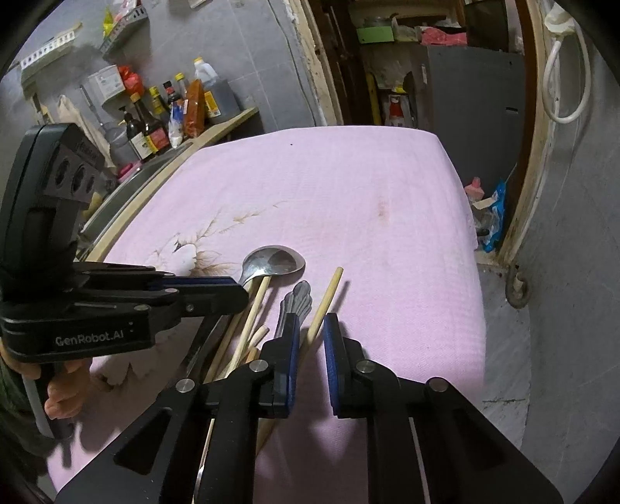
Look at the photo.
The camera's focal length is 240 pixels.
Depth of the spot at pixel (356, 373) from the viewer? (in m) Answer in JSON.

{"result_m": 0.077}

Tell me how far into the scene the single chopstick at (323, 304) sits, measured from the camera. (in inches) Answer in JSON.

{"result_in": 5.1}

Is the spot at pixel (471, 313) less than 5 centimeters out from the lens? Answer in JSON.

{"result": false}

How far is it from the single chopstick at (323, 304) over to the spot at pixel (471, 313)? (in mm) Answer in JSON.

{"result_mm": 86}

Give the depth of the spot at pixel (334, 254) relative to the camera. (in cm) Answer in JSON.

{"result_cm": 16.3}

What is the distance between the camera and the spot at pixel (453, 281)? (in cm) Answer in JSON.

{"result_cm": 12.3}

